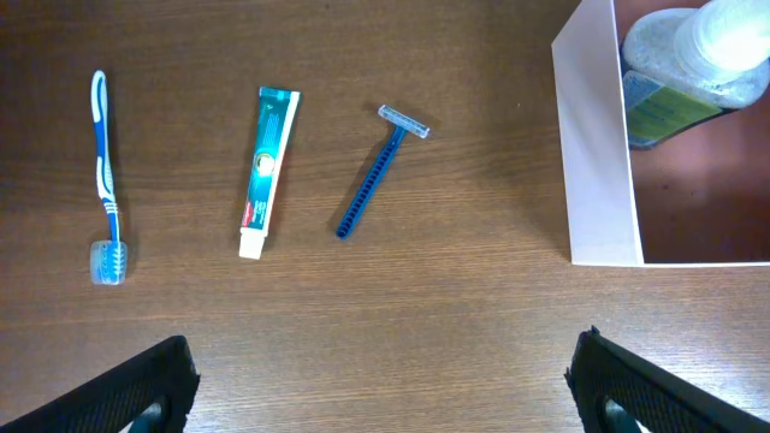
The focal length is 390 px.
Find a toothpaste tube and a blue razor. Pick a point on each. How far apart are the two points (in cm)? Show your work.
Toothpaste tube: pixel (279, 101), depth ≈ 33.2 cm
Blue razor: pixel (407, 125), depth ≈ 32.0 cm
Offset in the image plane ≈ 11.0 cm
Depth offset = 33.2 - 32.0 = 1.2 cm
Distance = √(offset in the image plane² + depth offset²) = √(11.0² + 1.2²) = 11.1 cm
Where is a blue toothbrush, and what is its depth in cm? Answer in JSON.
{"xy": [108, 250], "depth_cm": 31.9}
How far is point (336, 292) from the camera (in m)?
0.32
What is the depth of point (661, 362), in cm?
30.2
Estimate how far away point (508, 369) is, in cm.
30.7
